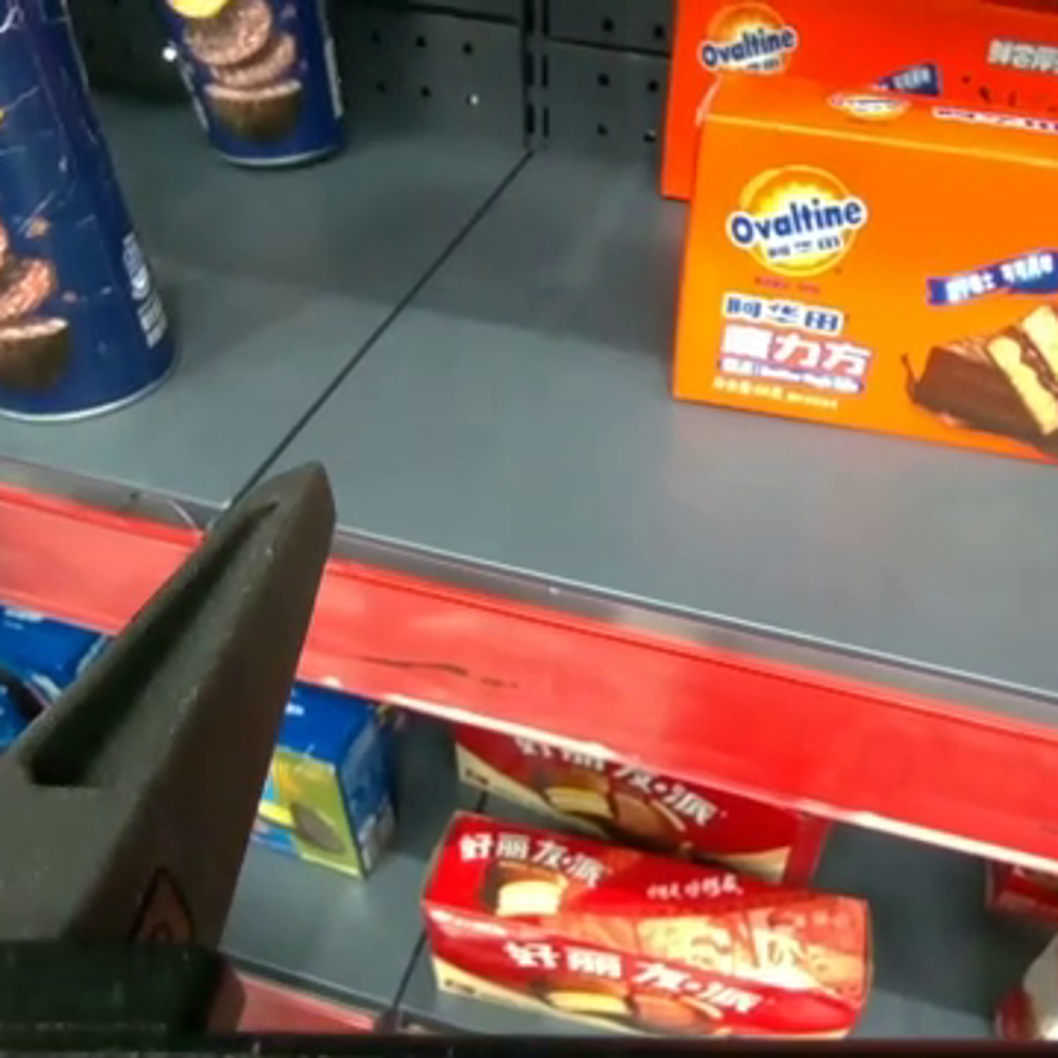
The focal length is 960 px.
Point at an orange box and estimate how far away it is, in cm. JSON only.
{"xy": [985, 280], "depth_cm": 27.5}
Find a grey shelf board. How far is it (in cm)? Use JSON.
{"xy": [850, 548], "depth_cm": 28.1}
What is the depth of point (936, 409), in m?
0.308
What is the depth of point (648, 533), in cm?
28.3
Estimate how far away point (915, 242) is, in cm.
27.2
